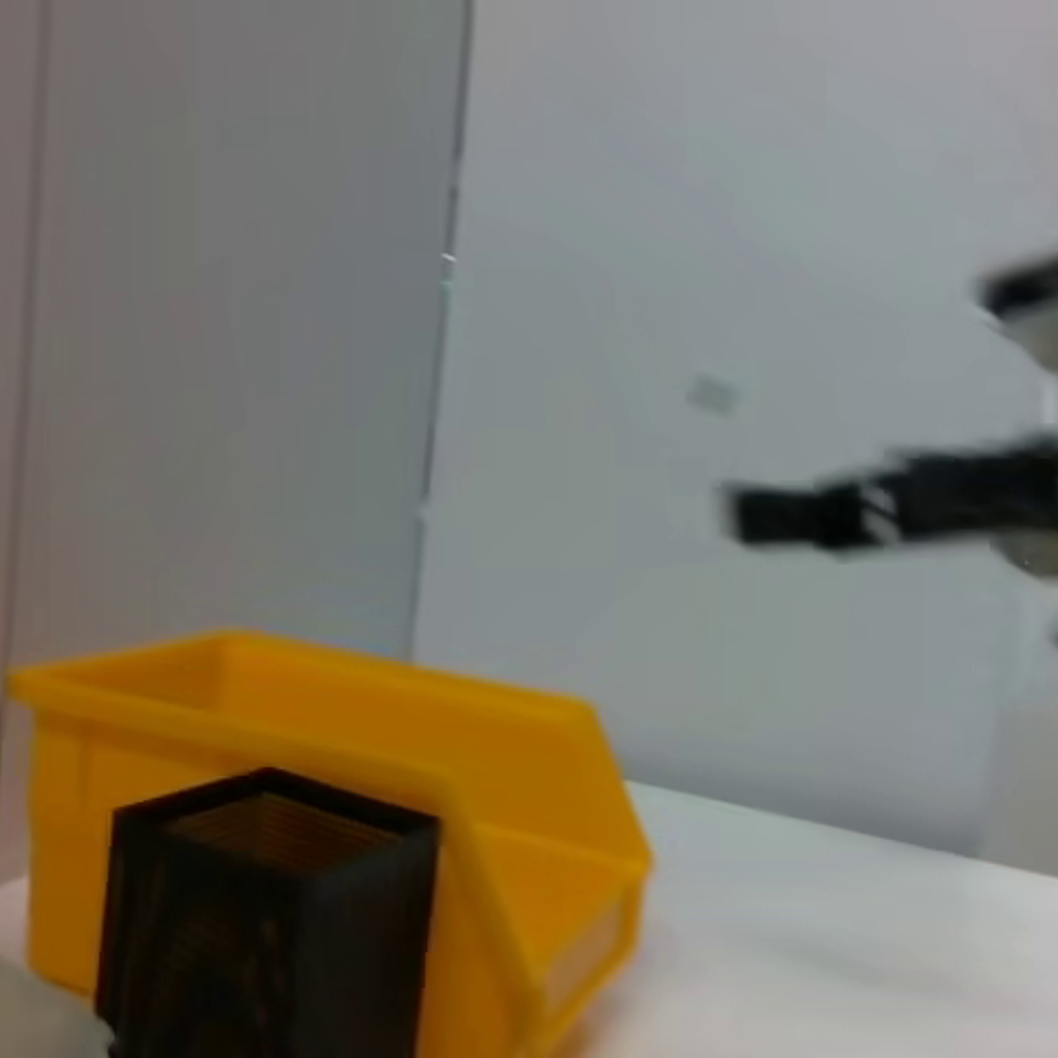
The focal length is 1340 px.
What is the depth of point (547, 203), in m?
0.91
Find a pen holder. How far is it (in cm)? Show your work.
Pixel: (270, 904)
Edge pixels: (104, 913), (430, 913)
Size in pixels = 430 - 104 = 326 px
Physical size: about 9.6 cm
Distance = focal length * physical size / size in pixels = 1340 * 9.6 / 326 = 39.5 cm
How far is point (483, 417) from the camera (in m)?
0.94
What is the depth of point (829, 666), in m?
0.88
